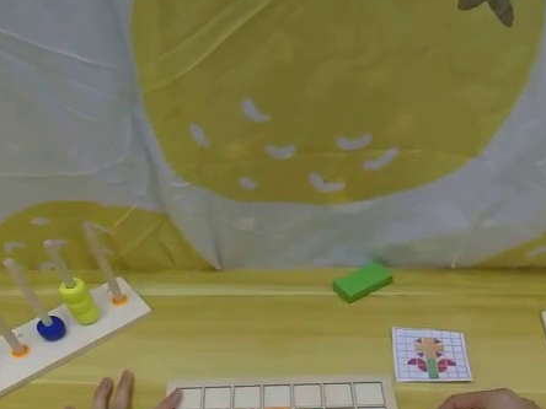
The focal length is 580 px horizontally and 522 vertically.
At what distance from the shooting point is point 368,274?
2.109ft

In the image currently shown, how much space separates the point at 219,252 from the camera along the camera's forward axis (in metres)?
0.67

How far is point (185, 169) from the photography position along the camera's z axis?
56.4 cm

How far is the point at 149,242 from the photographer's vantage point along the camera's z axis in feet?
2.15

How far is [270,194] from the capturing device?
0.61 metres

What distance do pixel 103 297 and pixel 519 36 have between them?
1.594ft

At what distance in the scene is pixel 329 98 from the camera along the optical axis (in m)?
0.53

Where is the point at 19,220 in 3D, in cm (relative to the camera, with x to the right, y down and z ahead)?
(-28.4, 1.9, 63.7)

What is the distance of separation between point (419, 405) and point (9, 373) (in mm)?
423

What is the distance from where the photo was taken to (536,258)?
637 millimetres

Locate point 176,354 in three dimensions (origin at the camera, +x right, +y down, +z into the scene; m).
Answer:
(-0.102, 0.176, 0.591)

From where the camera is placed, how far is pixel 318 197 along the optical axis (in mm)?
617

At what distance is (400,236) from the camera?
639 mm

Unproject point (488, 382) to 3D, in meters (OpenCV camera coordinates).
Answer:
(0.208, 0.191, 0.553)
